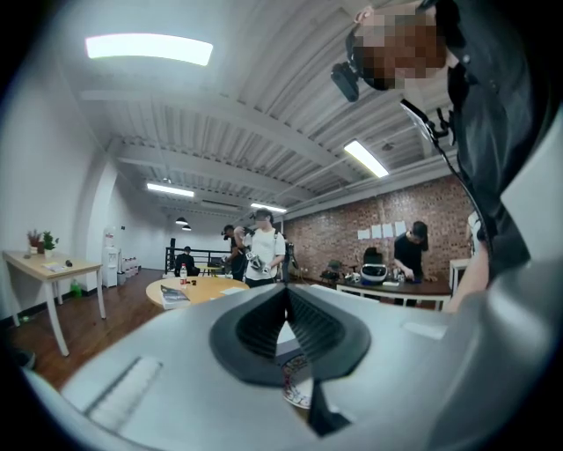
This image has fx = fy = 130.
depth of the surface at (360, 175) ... 3.03 meters
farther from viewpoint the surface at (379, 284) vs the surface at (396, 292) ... The surface at (379, 284)
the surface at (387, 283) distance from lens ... 1.07 meters
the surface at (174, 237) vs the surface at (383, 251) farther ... The surface at (174, 237)
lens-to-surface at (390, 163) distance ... 2.37 meters
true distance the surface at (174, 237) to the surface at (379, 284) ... 5.97 meters
